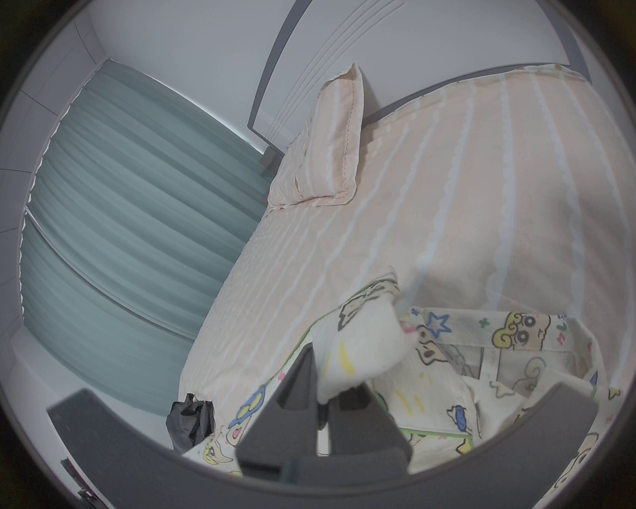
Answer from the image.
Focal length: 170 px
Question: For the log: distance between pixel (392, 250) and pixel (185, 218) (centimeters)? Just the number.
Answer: 148.7

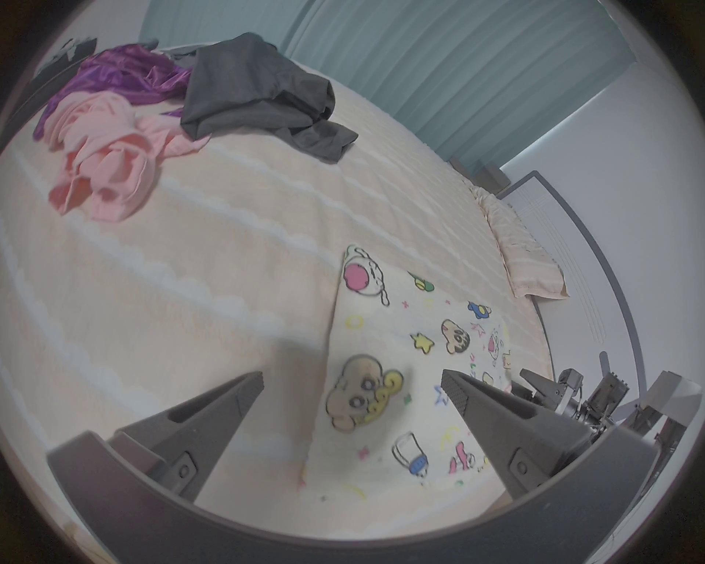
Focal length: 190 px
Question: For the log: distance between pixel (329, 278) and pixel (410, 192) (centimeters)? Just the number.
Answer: 30.1

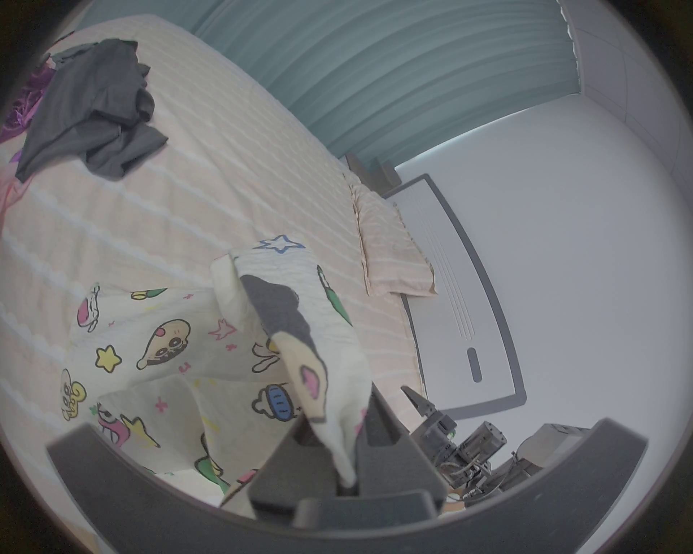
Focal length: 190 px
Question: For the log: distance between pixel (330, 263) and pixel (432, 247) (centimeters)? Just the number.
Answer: 70.6

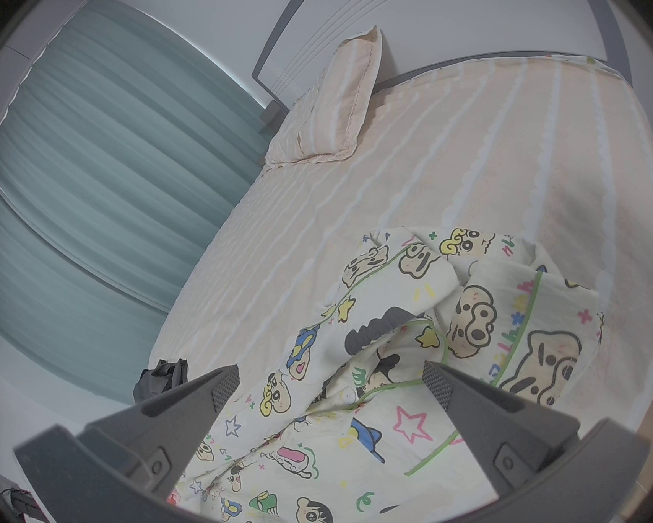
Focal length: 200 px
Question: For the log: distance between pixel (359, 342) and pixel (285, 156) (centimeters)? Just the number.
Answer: 75.7

